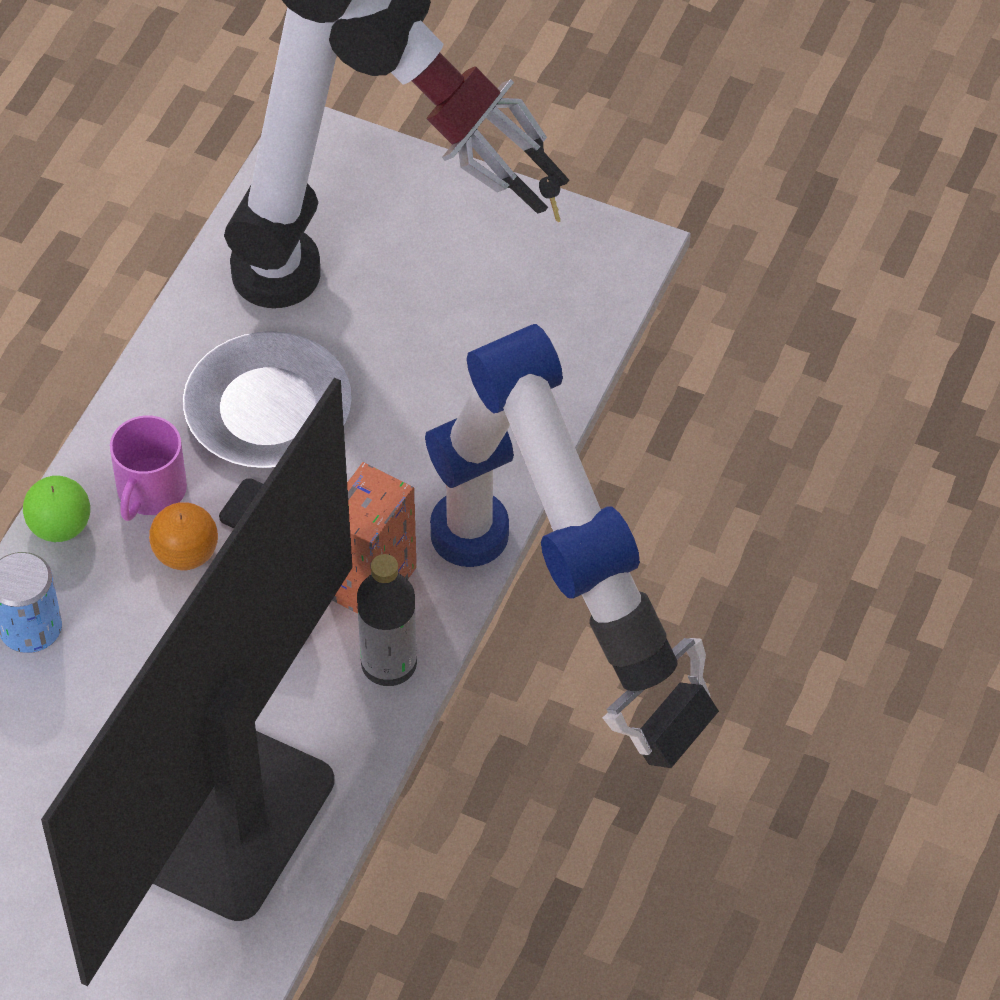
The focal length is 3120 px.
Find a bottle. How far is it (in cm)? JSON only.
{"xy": [387, 624], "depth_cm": 350.3}
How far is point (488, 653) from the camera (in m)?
4.66
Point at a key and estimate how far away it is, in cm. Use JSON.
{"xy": [551, 192], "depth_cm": 360.3}
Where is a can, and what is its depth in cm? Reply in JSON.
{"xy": [28, 603], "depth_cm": 355.0}
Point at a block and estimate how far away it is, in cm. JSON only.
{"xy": [677, 723], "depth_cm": 329.0}
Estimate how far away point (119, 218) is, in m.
5.12
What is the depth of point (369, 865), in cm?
446.1
